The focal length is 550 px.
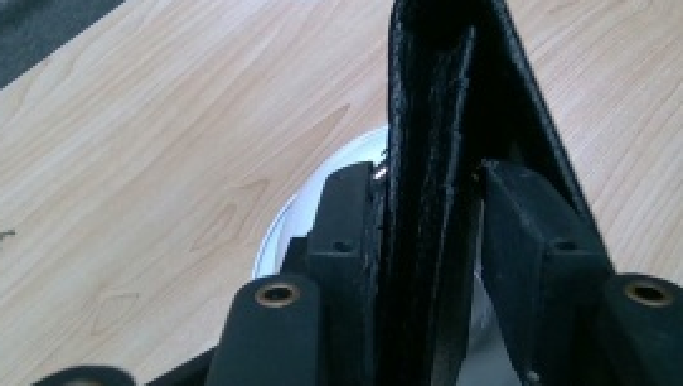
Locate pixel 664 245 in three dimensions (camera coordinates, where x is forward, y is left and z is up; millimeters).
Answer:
(301, -184, -30)

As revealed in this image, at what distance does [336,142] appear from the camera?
34.9 centimetres

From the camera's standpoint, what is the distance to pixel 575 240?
7.8 centimetres

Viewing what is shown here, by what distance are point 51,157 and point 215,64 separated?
0.122 meters

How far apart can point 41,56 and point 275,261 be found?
3.706 ft

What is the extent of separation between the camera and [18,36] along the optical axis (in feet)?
4.015

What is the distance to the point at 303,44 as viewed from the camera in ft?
1.253

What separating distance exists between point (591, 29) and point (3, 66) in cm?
122.9

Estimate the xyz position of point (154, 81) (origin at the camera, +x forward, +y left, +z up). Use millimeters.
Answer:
(379, 128, 76)

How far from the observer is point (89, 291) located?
324mm

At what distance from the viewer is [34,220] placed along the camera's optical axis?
346 mm

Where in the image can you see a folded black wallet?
(452, 102)

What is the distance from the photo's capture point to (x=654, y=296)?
0.070 meters

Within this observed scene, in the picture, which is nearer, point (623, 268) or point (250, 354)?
point (250, 354)

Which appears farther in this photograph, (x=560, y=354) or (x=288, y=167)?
(x=288, y=167)

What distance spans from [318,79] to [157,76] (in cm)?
11.2

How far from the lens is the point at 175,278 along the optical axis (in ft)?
1.057

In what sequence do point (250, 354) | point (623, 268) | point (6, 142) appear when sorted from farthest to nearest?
point (6, 142), point (623, 268), point (250, 354)
